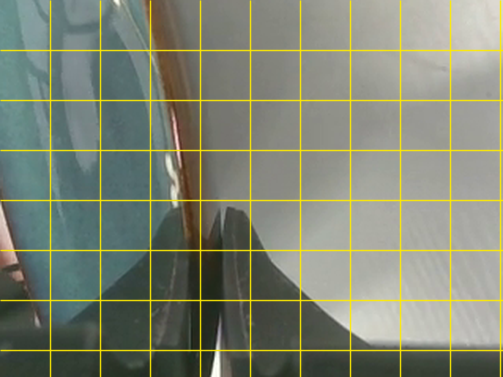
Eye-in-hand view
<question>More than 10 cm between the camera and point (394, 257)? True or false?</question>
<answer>true</answer>
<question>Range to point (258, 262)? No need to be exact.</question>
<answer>11 cm</answer>
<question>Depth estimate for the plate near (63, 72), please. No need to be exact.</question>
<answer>21 cm</answer>
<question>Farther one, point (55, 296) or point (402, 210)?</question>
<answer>point (55, 296)</answer>
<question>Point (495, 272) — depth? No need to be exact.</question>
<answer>18 cm</answer>
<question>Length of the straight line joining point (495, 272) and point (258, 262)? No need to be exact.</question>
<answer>9 cm</answer>
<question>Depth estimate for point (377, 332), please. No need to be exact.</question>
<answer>20 cm</answer>
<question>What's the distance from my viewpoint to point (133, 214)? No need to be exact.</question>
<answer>20 cm</answer>
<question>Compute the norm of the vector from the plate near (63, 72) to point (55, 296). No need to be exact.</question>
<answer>9 cm</answer>
